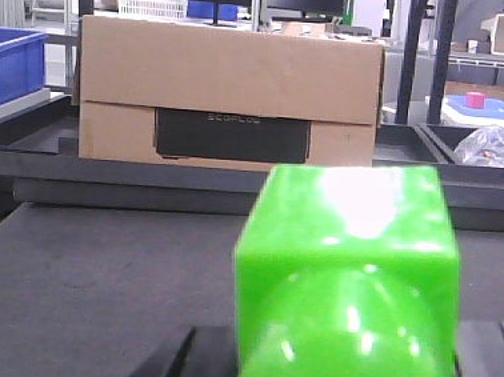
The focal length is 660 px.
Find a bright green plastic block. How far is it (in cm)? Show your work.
Pixel: (344, 276)
Opposite edges: (236, 343), (453, 350)
Size in pixels = sqrt((453 - 236)^2 + (350 - 343)^2) = 217 px
Physical size: about 3.0 cm
Depth = focal length * physical size / size in pixels = 660 * 3.0 / 217 = 9.1 cm
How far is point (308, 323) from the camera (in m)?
0.085
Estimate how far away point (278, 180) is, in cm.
11.0
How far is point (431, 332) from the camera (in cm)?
8.8
